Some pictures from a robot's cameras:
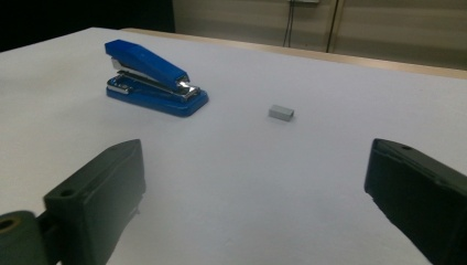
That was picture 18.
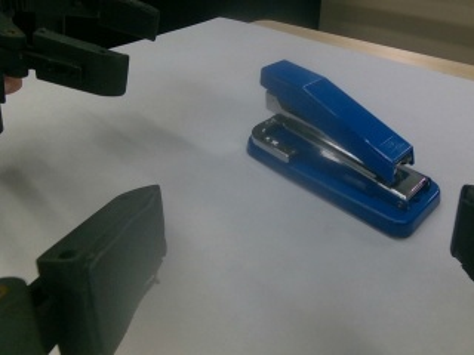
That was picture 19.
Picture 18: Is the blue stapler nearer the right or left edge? left
